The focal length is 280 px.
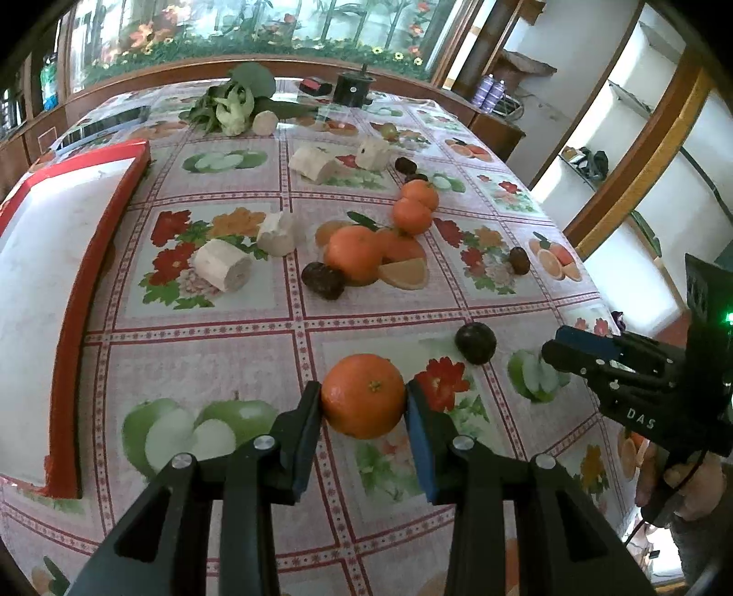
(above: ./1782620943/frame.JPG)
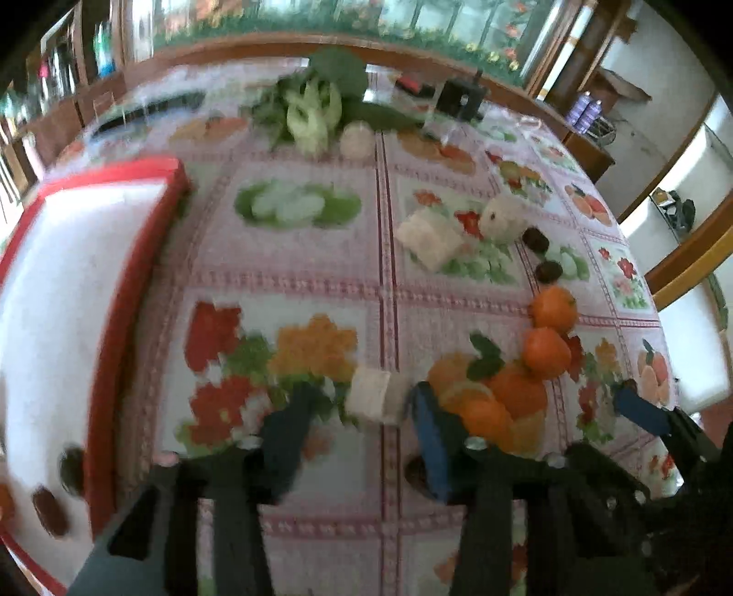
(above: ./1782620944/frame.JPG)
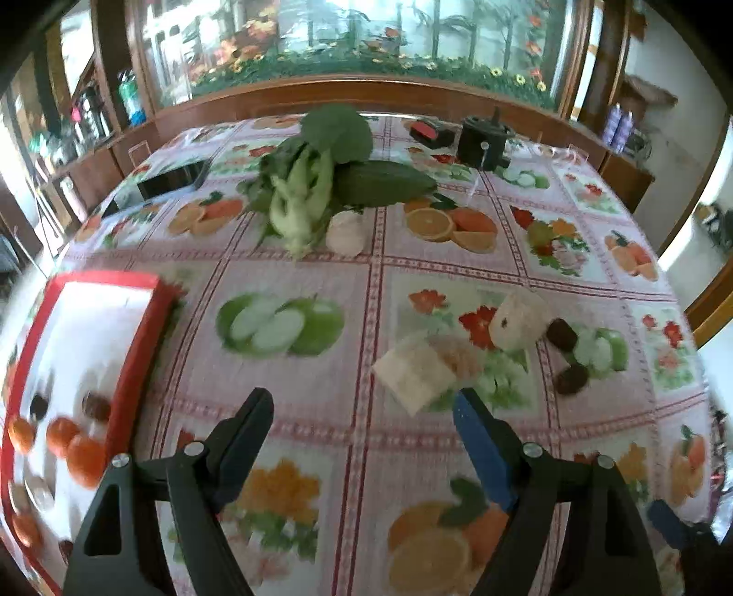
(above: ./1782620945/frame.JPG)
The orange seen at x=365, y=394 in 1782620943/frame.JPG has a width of 3 centimetres.
